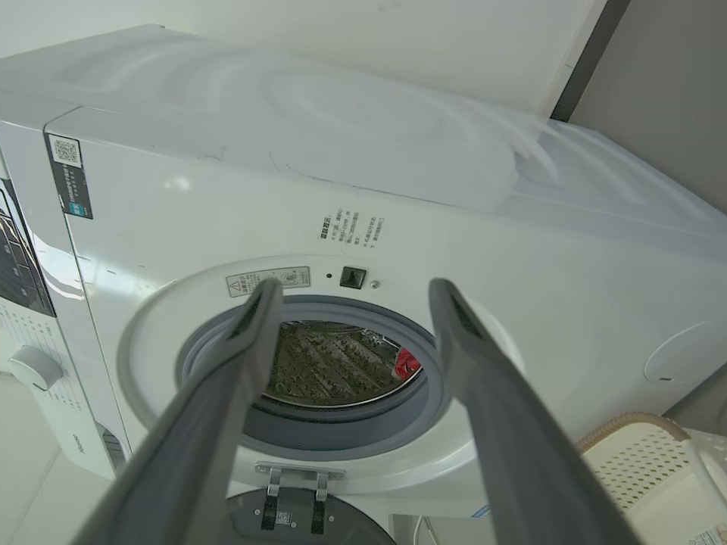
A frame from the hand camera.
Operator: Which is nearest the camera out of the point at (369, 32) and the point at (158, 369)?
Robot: I'd say the point at (158, 369).
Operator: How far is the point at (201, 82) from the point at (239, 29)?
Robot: 16.7 inches
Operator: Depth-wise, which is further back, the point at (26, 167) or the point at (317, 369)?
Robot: The point at (317, 369) is the more distant one.
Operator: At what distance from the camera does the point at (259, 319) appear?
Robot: 3.6 inches.
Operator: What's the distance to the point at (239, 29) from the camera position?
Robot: Maybe 28.5 inches.
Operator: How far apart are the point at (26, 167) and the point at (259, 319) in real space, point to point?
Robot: Straight line: 11.6 inches.
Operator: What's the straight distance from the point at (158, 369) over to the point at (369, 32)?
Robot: Around 28.4 inches.
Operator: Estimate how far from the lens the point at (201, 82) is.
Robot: 16.1 inches from the camera.
